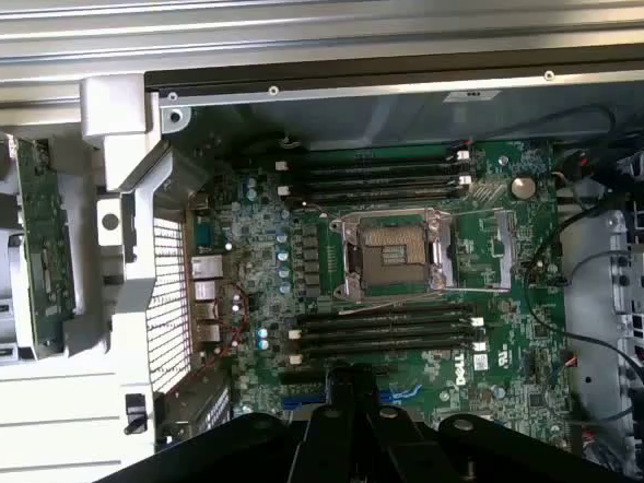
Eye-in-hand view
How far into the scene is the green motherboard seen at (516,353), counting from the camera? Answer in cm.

Approximately 36 centimeters

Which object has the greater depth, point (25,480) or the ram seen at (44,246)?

Point (25,480)

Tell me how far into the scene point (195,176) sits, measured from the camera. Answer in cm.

Approximately 29 centimeters

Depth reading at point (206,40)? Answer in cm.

Approximately 38 centimeters

